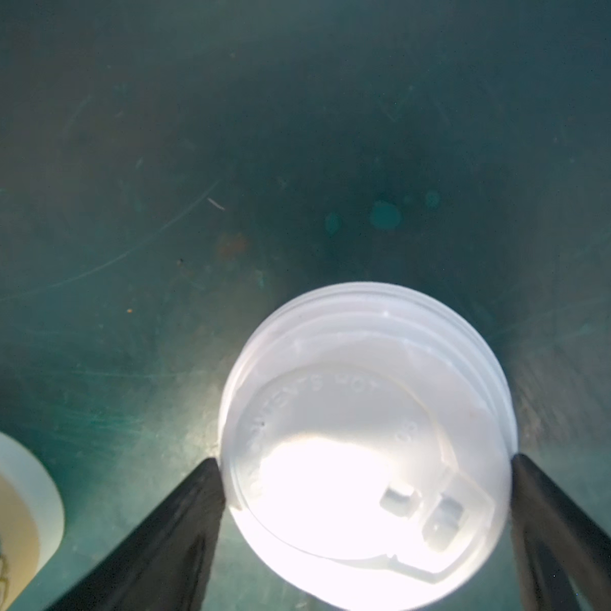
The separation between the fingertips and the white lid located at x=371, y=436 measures 24 mm.
